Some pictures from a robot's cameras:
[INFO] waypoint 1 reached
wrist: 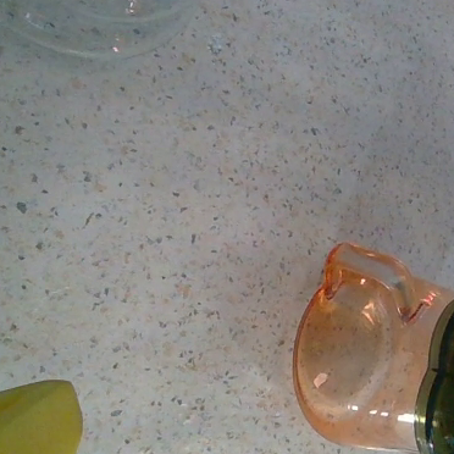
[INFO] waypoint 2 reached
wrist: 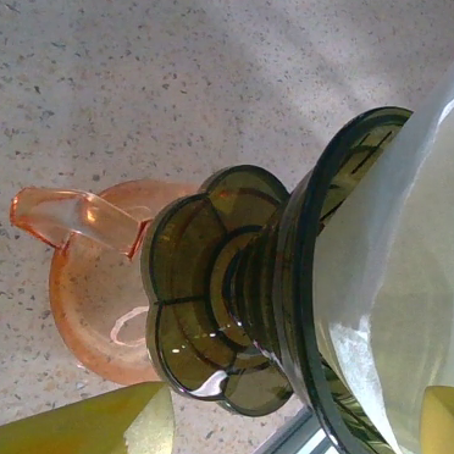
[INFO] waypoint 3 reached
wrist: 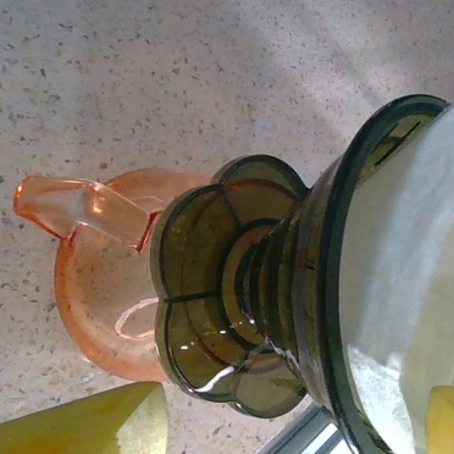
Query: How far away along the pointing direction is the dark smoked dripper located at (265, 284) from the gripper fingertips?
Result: Estimated 5.0 centimetres.
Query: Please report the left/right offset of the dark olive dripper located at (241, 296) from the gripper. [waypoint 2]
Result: Approximately 1.9 centimetres left.
